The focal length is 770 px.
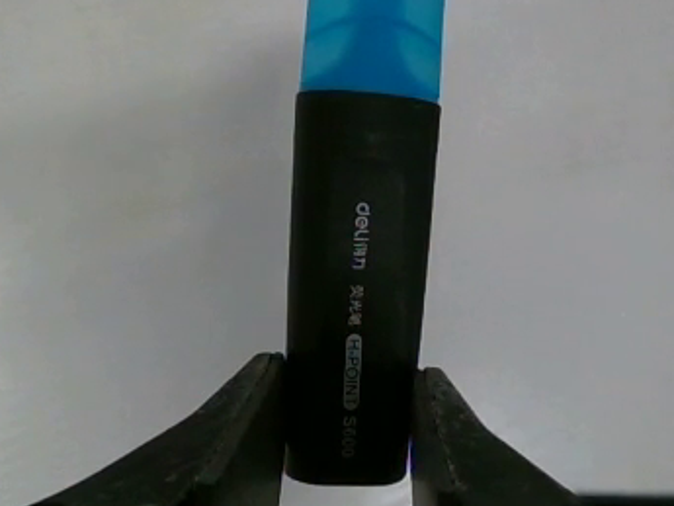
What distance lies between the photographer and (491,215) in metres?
0.307

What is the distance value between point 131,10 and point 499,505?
0.734 feet

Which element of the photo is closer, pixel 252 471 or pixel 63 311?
pixel 252 471

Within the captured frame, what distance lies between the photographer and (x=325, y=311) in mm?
140

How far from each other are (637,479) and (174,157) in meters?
0.244

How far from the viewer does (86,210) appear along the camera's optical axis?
0.823 feet

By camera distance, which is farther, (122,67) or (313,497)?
(313,497)

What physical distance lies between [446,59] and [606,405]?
0.535ft

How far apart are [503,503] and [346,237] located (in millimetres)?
70

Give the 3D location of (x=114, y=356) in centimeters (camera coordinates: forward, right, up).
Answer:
(25.3, -7.3, -3.4)

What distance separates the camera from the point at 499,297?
0.308m

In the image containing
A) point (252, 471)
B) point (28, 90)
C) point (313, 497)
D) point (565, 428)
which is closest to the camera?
point (252, 471)

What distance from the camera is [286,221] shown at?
275 mm

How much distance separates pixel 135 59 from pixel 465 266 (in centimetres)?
14.3

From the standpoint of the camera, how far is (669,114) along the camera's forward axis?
1.120 feet

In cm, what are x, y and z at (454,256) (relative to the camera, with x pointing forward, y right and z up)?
(30.0, 4.6, -0.2)

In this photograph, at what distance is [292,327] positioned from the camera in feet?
0.472

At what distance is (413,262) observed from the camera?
14.2 cm

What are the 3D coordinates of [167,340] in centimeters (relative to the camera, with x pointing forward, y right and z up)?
(26.0, -5.7, -3.0)

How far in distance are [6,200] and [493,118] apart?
18.1 centimetres

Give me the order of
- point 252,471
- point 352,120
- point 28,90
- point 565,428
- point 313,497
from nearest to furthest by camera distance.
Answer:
point 252,471 < point 352,120 < point 28,90 < point 313,497 < point 565,428

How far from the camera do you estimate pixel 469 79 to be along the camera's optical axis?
0.996 feet

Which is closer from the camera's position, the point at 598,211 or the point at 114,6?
the point at 114,6
